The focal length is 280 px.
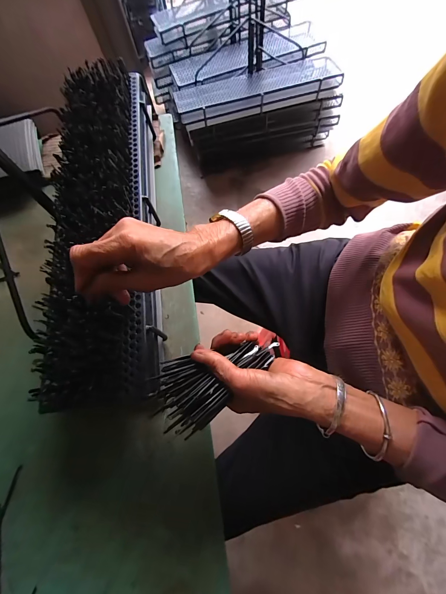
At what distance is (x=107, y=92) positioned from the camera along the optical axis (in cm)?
47.8

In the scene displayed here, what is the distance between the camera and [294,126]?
118.3cm

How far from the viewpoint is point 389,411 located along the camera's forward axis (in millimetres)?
272

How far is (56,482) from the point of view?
0.389 meters

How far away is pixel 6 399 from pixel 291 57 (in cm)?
144.1

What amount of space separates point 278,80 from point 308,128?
0.238 meters

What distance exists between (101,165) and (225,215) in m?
0.234

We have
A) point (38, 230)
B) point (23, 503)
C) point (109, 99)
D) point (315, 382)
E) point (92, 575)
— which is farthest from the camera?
point (38, 230)

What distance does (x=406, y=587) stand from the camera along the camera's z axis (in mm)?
739

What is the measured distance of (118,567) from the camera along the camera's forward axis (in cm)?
34.2

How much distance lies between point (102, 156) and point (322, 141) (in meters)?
1.241

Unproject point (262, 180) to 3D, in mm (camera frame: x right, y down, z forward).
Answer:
(184, -548, 1310)

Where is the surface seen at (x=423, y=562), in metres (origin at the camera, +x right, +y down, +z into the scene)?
(0.553, 0.734, 0.766)

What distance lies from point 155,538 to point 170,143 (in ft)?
2.223

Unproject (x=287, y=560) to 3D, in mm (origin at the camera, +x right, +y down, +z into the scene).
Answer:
(185, 755, 795)

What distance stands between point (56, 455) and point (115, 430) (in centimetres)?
8.7

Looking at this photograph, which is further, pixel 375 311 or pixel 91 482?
pixel 91 482

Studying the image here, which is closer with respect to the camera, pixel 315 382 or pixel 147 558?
pixel 315 382

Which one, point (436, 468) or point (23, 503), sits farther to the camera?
point (23, 503)

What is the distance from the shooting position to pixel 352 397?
0.271 m

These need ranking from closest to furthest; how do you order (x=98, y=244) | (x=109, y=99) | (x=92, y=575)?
(x=98, y=244) < (x=92, y=575) < (x=109, y=99)

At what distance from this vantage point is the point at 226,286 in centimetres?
57.1

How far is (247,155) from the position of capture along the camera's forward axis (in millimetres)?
1269
